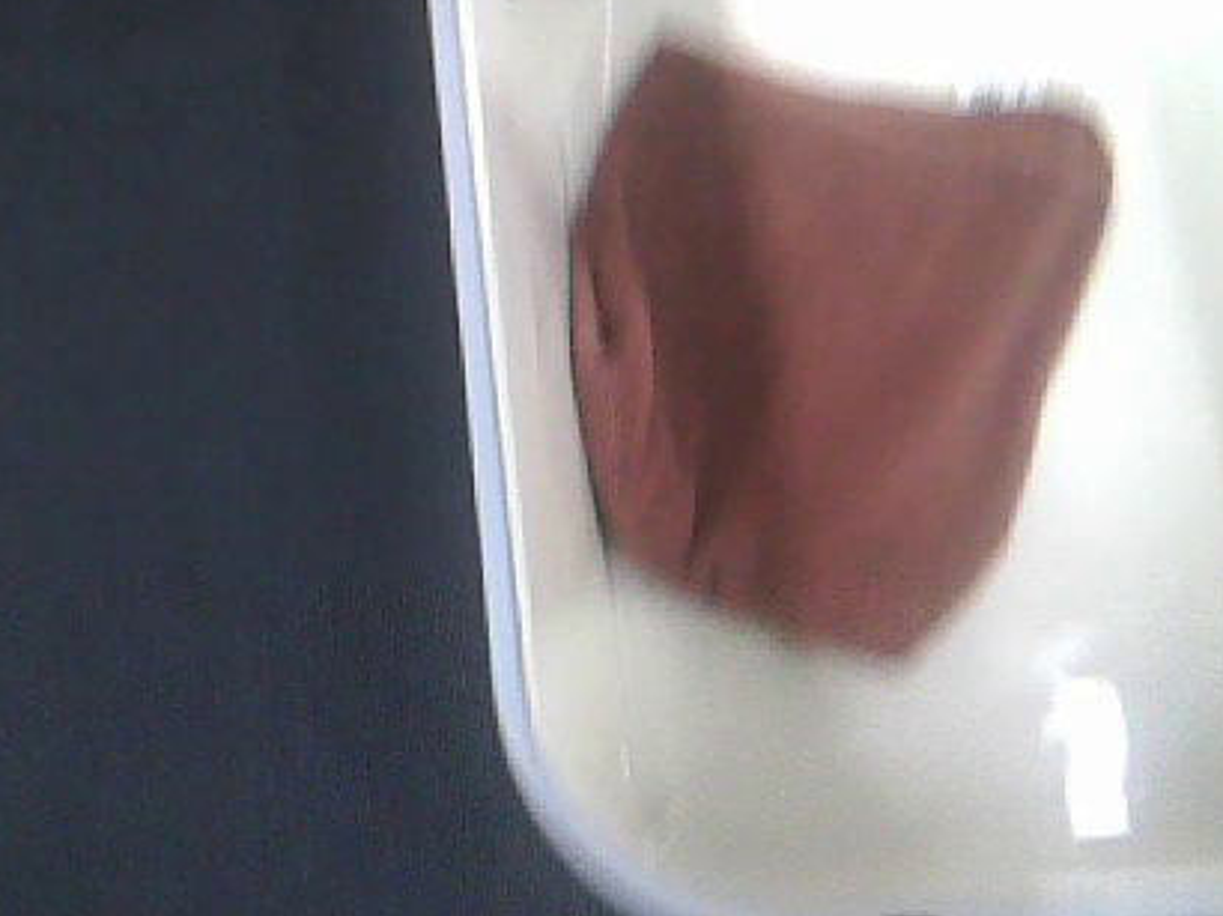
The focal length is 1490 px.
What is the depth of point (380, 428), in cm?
47.3
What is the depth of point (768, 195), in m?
0.460
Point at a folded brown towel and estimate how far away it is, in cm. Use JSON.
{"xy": [830, 383], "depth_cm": 44.3}
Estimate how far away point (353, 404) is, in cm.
47.6
